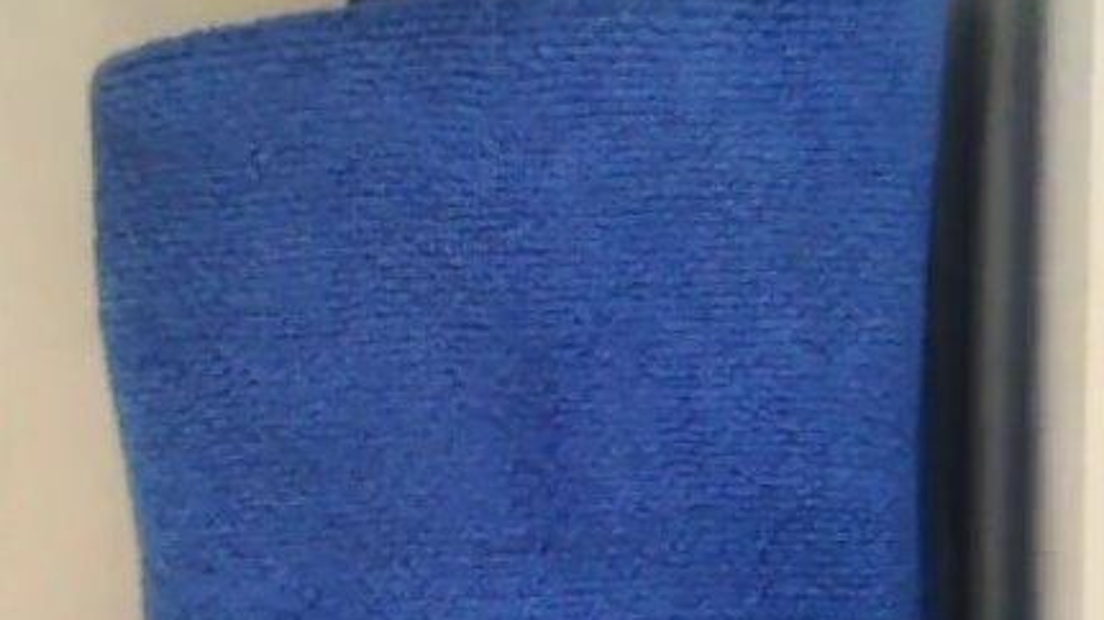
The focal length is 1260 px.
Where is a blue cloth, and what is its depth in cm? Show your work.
Pixel: (511, 267)
Opposite edges: (137, 511), (919, 509)
Span in pixels = sqrt((919 - 137)**2 + (511 - 509)**2) = 782 px
Physical span ~ 7.8 cm
Distance = focal length * physical span / span in pixels = 1260 * 7.8 / 782 = 12.6 cm
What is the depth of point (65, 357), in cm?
14.6
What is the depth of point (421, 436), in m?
0.122
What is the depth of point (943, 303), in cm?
14.0
